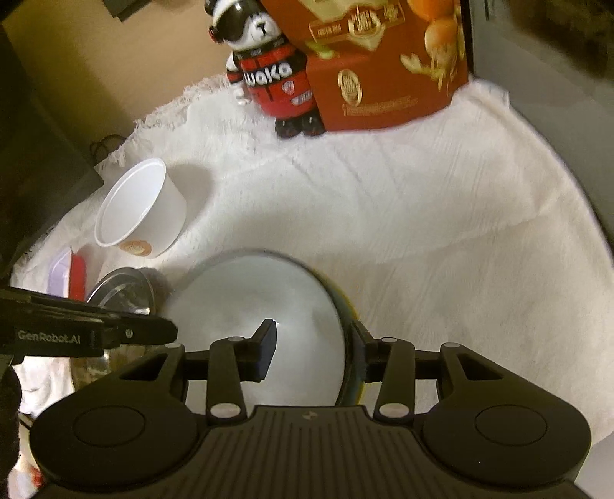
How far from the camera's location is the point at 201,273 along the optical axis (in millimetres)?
168

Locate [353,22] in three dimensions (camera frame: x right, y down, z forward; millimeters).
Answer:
(46, -245, 222)

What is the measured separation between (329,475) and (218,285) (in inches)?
5.68

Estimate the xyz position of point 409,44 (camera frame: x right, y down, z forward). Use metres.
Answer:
(0.116, -0.245, 0.249)

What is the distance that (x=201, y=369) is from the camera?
8.4cm

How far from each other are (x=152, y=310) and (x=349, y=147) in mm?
302

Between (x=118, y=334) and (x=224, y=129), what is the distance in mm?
380

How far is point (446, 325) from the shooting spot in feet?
0.690

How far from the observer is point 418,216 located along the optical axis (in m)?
0.270

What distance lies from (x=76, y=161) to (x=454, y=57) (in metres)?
0.610

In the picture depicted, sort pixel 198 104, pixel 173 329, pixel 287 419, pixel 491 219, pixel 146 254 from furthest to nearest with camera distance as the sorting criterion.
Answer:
pixel 198 104
pixel 146 254
pixel 491 219
pixel 173 329
pixel 287 419

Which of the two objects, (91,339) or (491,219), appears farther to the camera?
(491,219)

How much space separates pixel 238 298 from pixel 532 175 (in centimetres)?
31.4

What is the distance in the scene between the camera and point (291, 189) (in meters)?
0.345

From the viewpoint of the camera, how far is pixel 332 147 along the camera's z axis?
36.3 centimetres

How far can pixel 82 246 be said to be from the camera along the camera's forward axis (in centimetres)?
39.2

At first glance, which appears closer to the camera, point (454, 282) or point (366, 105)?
point (454, 282)

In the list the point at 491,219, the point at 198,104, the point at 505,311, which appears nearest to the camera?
the point at 505,311

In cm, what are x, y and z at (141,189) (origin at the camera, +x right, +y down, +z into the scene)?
(-27.1, -10.7, 39.5)

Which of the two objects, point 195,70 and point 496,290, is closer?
point 496,290

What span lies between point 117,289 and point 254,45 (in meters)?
0.337

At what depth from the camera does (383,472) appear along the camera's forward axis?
3.9cm

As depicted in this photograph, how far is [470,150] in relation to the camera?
0.288 metres
